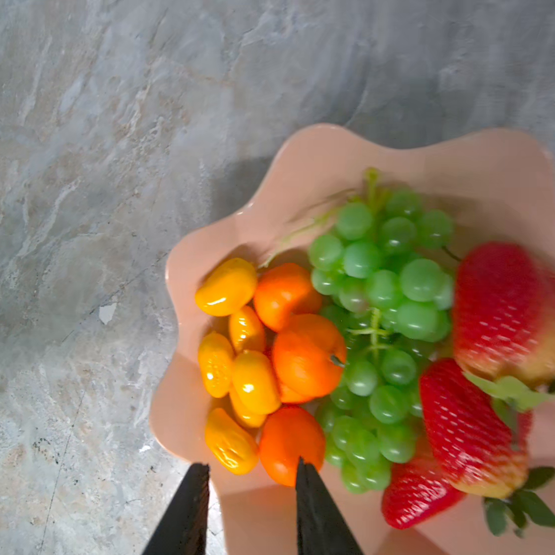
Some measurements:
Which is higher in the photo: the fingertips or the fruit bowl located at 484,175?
the fruit bowl located at 484,175
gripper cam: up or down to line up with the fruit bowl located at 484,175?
up
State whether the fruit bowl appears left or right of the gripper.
right
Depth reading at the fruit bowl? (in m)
0.167
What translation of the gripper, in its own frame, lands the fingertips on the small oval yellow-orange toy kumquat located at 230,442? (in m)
0.009 to the left, 0.080 down, 0.082 forward
